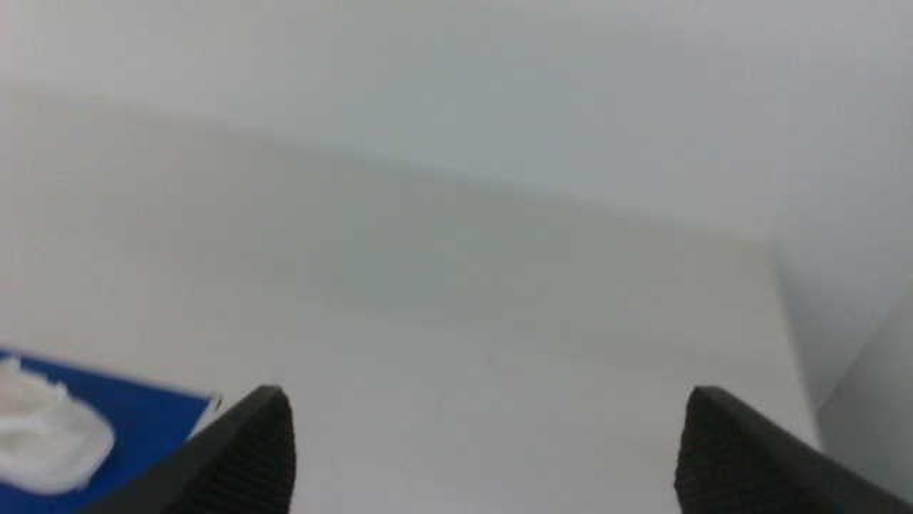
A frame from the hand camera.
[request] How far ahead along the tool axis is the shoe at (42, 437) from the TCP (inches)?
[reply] 7.5 inches more.
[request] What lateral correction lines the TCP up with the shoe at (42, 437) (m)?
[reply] Best guess: 0.229 metres to the left.
